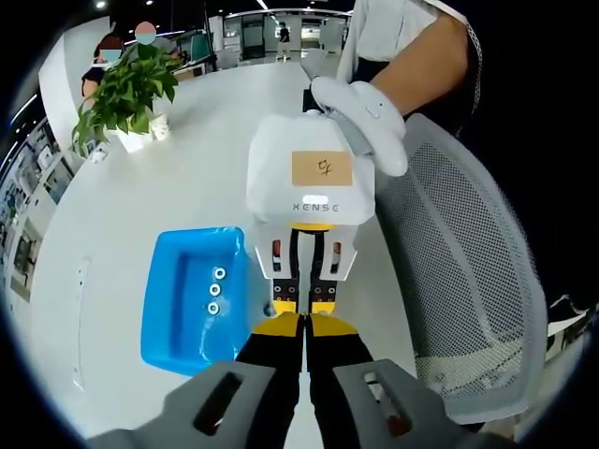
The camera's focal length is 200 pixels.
Query: Distance between the spot at (331, 100) and the spot at (388, 181) please
In mm, please.
Result: 281
Query: Distance between the spot at (152, 269) and the spot at (198, 71) please
In mm, please.
Result: 3024
Query: Distance between the spot at (311, 210) and the spot at (385, 316) please
In mm, please.
Result: 202
Query: depth of the spot at (311, 210)
In mm, please.
Result: 80
Query: What's the distance from my viewpoint to the spot at (388, 181), in mm?
Result: 318
